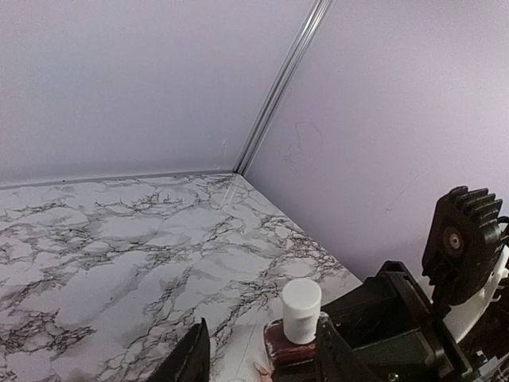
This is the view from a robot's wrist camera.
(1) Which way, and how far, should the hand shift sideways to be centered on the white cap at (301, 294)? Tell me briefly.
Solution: Estimate: 0.6 inches to the right.
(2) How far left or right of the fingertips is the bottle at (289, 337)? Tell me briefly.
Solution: It comes to 0.5 inches to the right.
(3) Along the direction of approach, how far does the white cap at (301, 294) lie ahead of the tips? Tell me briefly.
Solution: 0.4 inches in the pointing direction.
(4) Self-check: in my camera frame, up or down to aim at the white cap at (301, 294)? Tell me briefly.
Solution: I'd say up.
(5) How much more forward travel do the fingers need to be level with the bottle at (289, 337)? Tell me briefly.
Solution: 0.4 inches along the approach axis.
